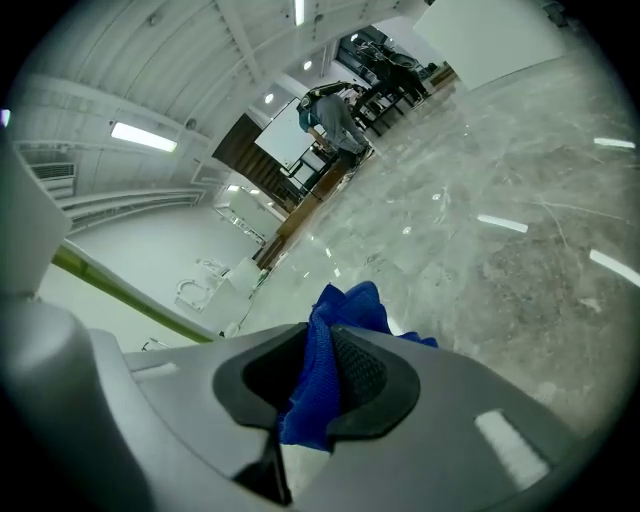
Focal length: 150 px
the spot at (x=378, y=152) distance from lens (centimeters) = 141
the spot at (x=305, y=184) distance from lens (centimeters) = 365
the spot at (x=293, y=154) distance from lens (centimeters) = 240
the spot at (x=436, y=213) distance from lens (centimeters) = 28
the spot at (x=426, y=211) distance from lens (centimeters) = 31
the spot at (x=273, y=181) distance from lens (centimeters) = 473
